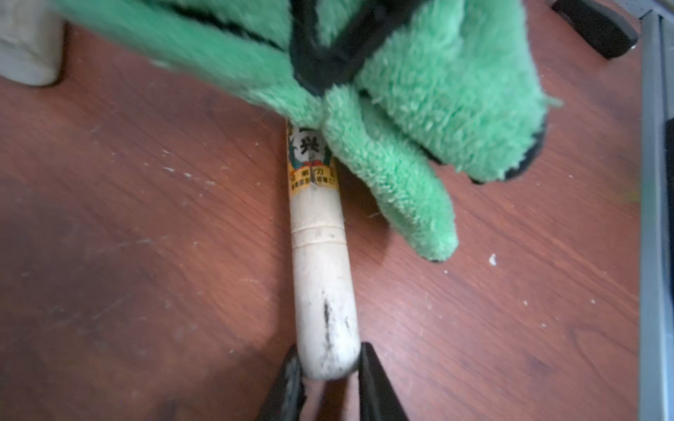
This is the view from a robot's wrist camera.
The camera depth at the fluffy green rag is 0.062 m.
Aligning the TCP with the fluffy green rag requires a shift to the right.
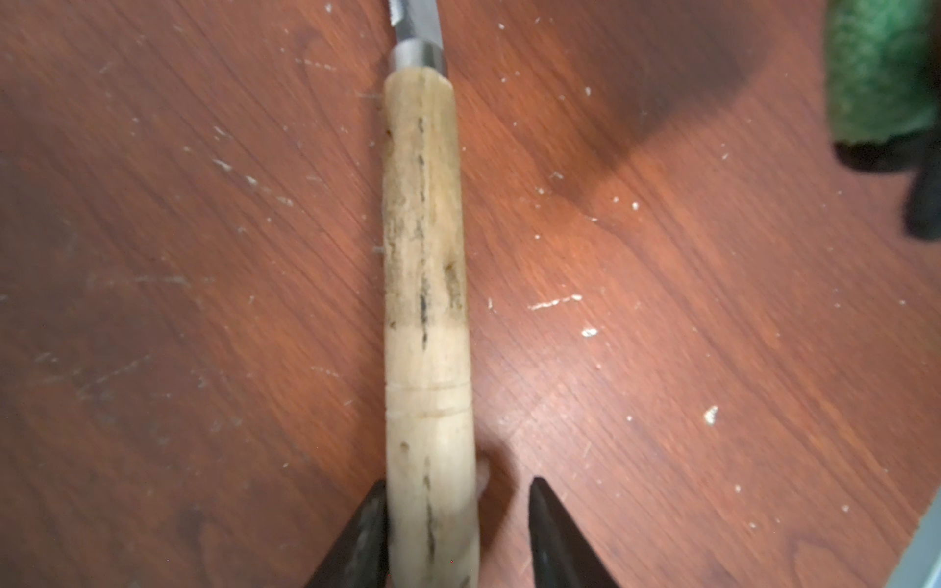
The camera depth at the curved grey blade at x=416, y=23 is 0.097 m.
Aligning the TCP with the curved grey blade at x=416, y=23 requires a shift to the left.
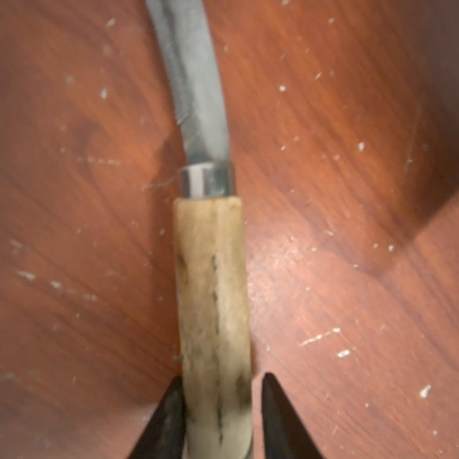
The camera depth at the curved grey blade at x=179, y=16 is 0.072 m.
Aligning the TCP with the curved grey blade at x=179, y=16 requires a shift to the left.
